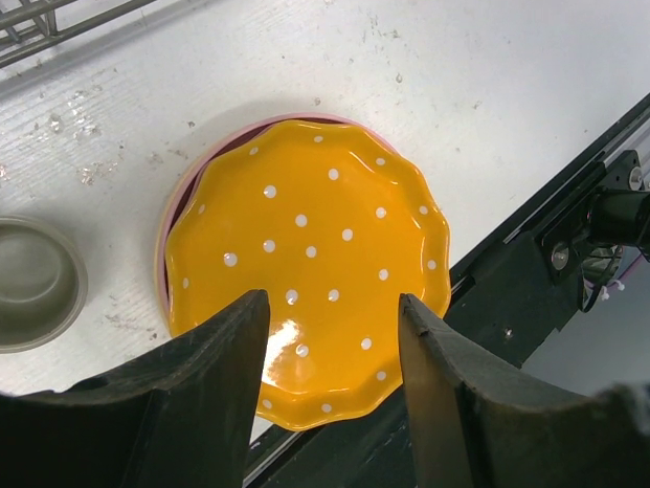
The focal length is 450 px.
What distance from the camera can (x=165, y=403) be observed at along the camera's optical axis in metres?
0.068

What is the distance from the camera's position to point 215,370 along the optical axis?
91 millimetres

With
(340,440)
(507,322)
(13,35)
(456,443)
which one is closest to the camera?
(456,443)

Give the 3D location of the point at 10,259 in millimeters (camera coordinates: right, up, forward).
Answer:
(-176, -9, 260)

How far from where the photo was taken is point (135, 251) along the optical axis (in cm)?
29.5

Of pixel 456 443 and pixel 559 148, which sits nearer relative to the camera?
pixel 456 443

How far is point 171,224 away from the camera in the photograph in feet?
0.858

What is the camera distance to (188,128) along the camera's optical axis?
300 millimetres

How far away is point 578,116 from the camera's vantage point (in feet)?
1.578

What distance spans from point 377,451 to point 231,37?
0.362 metres

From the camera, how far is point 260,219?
0.935ft

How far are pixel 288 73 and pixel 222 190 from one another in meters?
0.110

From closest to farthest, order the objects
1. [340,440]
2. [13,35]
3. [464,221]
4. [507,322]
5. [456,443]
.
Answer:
[456,443], [13,35], [340,440], [464,221], [507,322]

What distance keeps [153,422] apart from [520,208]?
0.461m

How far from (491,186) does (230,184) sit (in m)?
0.273

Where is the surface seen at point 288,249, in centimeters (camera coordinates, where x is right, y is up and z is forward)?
(-2.3, -0.4, 29.3)

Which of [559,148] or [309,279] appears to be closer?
[309,279]

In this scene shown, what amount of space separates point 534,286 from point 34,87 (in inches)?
18.52

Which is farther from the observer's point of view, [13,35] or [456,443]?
[13,35]

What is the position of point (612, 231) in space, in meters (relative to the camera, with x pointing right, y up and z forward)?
(0.315, 0.013, 0.476)

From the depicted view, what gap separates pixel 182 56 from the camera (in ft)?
0.958

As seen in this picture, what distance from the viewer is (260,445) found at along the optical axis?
0.358m

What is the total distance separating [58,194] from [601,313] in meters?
0.595
